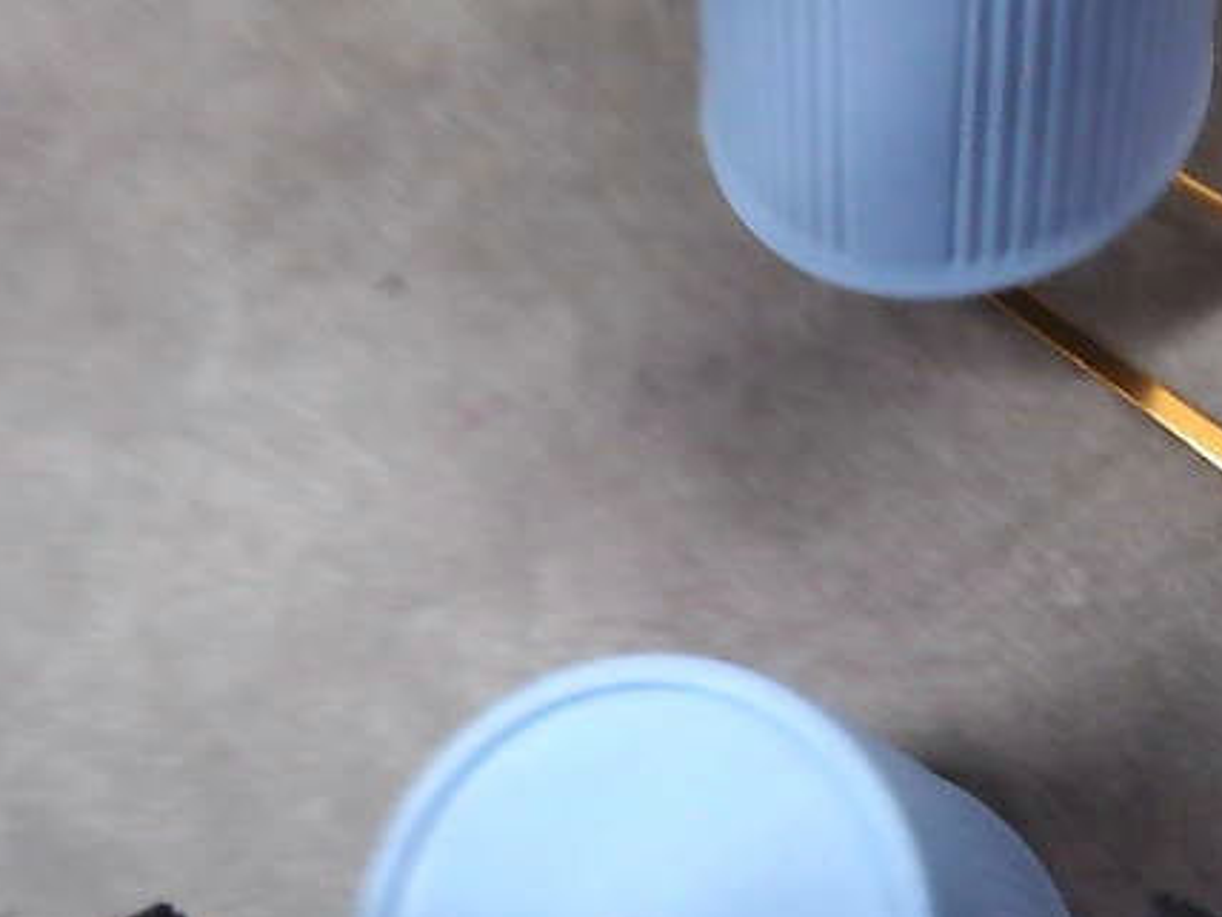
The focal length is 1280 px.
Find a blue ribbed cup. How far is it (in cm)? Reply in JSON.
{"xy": [935, 124], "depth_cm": 17.1}
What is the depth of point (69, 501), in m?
0.295
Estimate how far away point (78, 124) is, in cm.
33.6
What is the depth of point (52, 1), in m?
0.356
